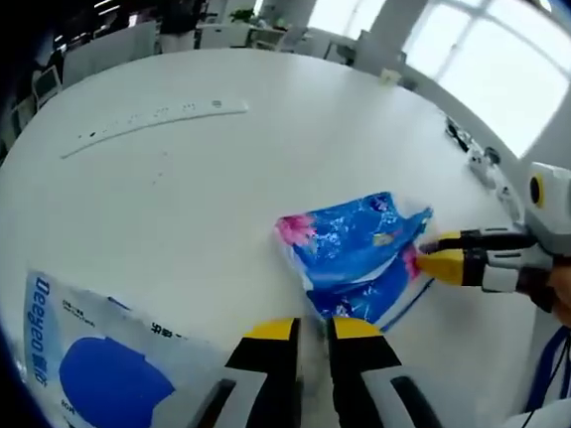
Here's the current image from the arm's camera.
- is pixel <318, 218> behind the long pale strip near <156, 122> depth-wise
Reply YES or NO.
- NO
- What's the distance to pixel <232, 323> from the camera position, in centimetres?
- around 11.4 cm
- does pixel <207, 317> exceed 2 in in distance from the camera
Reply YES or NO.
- YES
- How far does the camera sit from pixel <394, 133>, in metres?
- around 0.362 m
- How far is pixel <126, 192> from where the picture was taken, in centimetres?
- around 15.2 cm
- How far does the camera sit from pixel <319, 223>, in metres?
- around 0.160 m
